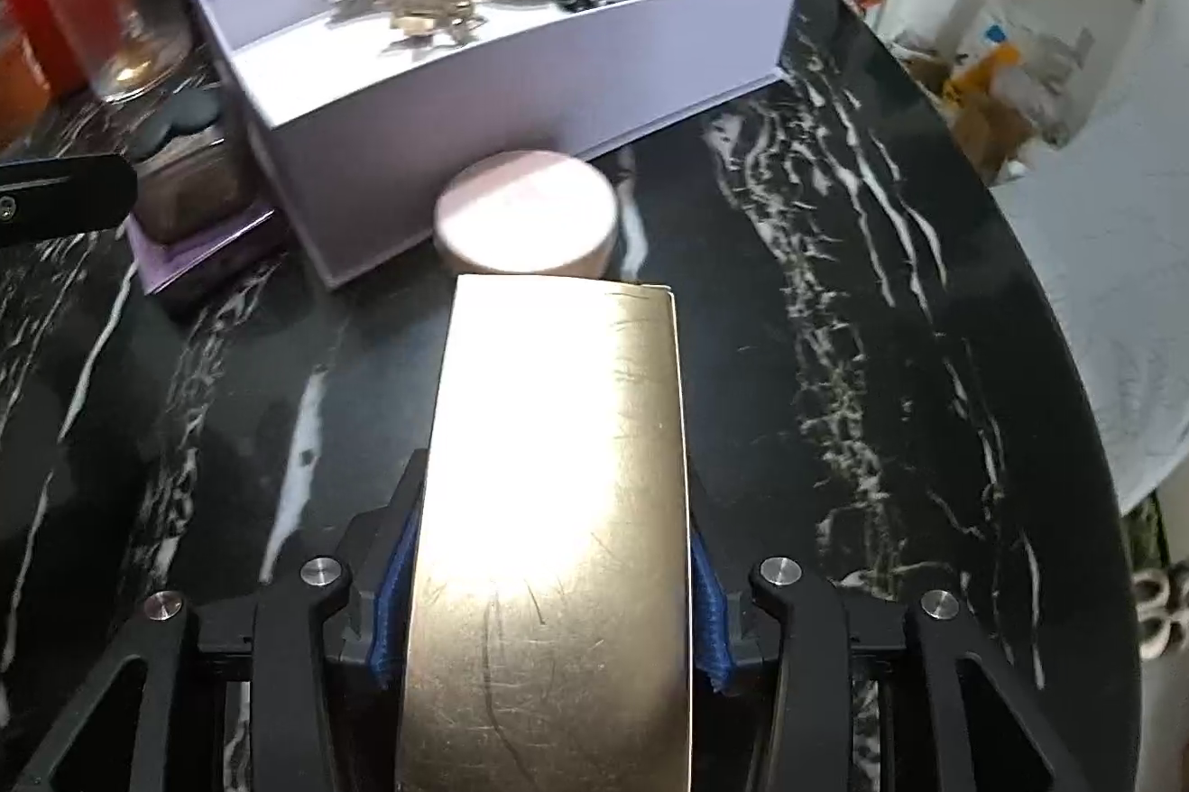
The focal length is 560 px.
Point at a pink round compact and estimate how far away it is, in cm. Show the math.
Position in the image: (525, 212)
Opposite edges: (436, 209), (617, 216)
Apparent size = sqrt((617 - 436)^2 + (216 - 209)^2) = 181 px
Actual size: about 5.0 cm
Depth = focal length * actual size / apparent size = 560 * 5.0 / 181 = 15.5 cm
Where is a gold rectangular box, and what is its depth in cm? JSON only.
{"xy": [550, 651], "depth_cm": 7.4}
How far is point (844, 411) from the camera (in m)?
0.136
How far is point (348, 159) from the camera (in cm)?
13.4
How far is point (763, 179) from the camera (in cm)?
19.2
